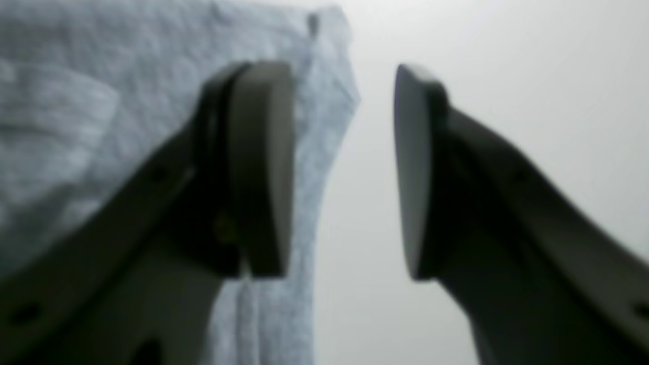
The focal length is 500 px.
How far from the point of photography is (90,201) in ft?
0.494

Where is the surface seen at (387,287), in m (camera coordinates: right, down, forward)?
(0.027, 0.044, 0.216)

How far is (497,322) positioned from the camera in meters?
0.079

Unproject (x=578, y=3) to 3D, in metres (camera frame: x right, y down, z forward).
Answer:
(0.134, -0.094, 0.251)

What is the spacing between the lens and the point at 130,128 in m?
0.156

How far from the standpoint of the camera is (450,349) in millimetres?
234

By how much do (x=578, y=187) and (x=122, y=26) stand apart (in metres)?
0.230

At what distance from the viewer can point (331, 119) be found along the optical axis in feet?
0.643

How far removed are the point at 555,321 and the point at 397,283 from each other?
159 millimetres

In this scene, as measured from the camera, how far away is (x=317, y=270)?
0.201m

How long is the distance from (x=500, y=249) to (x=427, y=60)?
0.500 ft

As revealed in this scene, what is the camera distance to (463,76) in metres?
0.222

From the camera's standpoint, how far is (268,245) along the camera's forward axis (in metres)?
0.091

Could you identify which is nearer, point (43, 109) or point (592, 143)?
point (43, 109)

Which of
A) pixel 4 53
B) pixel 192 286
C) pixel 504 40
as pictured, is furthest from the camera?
pixel 504 40

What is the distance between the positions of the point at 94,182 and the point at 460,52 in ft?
0.516

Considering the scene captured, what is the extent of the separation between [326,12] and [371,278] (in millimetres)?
109

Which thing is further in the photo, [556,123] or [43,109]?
[556,123]

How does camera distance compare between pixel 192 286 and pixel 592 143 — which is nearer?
pixel 192 286

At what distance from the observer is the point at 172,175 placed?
84 millimetres

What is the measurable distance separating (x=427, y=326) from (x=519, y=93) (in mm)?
118

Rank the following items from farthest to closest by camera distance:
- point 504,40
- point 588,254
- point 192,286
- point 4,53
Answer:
1. point 504,40
2. point 4,53
3. point 192,286
4. point 588,254

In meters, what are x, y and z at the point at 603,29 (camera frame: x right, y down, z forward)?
(0.152, -0.083, 0.261)
